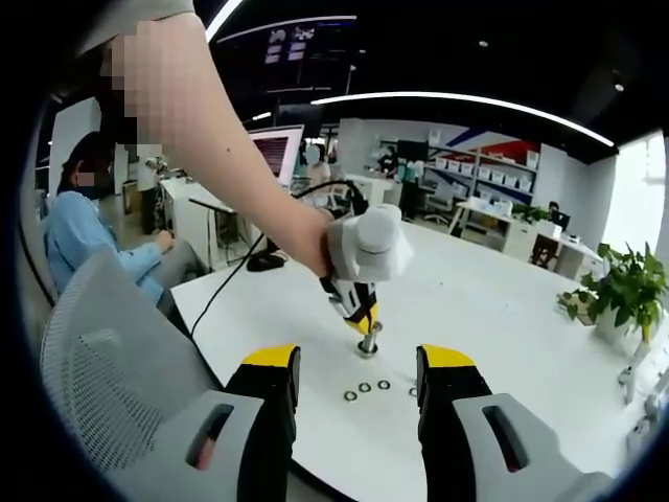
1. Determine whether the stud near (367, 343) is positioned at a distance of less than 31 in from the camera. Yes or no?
yes
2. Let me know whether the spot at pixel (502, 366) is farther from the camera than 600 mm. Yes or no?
no
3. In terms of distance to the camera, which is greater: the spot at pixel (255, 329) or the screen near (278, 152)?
screen near (278, 152)
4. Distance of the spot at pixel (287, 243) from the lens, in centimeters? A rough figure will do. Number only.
22
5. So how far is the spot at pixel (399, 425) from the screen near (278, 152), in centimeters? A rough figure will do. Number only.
86
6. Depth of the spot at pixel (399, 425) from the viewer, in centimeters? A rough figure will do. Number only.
23
